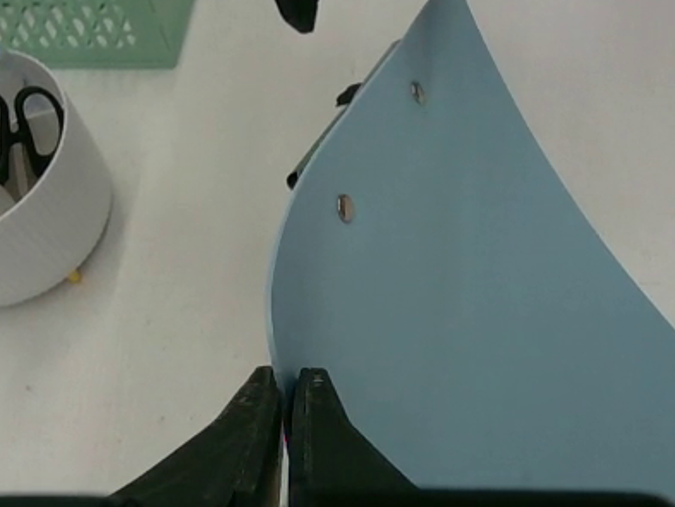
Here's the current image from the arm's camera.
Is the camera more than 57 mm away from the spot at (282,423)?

yep

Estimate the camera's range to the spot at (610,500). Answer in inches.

1.3 in

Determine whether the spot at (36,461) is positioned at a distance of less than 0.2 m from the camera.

nope

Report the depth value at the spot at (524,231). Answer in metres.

0.267 m

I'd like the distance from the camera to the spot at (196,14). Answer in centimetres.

55.7 cm

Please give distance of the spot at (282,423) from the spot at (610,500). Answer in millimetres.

104 mm

